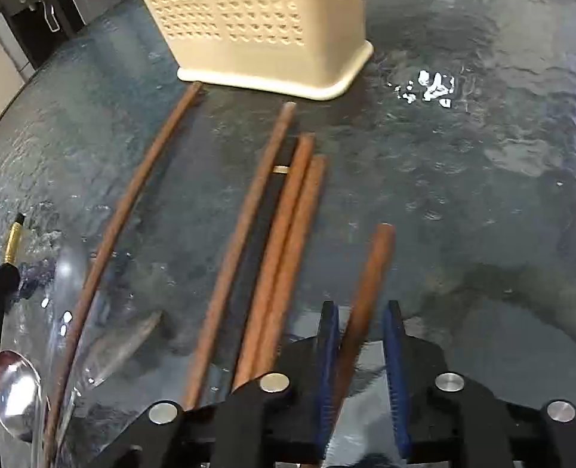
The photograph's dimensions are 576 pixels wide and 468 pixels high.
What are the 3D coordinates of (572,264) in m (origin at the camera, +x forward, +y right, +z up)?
(0.118, 0.116, -0.015)

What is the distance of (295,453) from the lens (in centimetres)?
6.8

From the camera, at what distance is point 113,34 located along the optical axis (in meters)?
0.363

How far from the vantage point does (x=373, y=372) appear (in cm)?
12.3

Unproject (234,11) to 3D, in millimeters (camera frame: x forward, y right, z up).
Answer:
(169, -33, 117)

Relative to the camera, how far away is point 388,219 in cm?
15.2

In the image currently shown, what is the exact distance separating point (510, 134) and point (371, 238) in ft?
0.309

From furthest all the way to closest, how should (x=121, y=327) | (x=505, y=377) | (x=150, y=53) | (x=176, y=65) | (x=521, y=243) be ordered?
(x=150, y=53) > (x=176, y=65) > (x=121, y=327) > (x=521, y=243) > (x=505, y=377)

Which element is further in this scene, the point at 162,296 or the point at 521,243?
the point at 162,296

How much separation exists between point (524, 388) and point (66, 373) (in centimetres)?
19.5

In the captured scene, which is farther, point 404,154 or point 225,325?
point 404,154

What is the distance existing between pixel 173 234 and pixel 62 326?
85mm

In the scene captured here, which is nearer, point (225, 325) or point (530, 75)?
point (225, 325)

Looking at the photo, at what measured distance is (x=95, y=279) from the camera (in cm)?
16.4

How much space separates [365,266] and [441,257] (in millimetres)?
31

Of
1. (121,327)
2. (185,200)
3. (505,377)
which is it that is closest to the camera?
(505,377)

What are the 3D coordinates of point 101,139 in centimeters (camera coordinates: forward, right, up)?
(24.1, -14.1, 6.6)

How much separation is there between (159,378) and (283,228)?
0.085m

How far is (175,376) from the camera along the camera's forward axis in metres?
0.141

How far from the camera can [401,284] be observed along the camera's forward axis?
13.7 centimetres

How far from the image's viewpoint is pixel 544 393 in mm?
100

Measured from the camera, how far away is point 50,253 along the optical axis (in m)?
0.199

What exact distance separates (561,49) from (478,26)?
65mm
